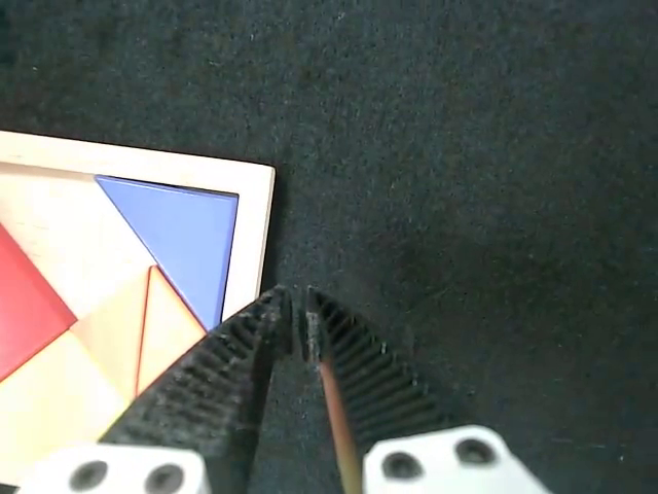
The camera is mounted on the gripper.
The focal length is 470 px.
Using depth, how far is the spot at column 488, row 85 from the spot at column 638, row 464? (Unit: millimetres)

They're about 141 millimeters apart.

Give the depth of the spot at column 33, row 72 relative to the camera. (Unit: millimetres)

Looks like 158 millimeters.

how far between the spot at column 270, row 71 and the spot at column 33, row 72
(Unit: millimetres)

Just about 80 millimeters.

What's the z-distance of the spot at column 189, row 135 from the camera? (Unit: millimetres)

Somewhere near 158 millimeters.

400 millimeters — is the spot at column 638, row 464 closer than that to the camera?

yes

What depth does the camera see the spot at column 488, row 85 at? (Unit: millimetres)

Around 154 millimeters.

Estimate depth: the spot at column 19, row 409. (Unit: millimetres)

The depth is 160 millimeters.

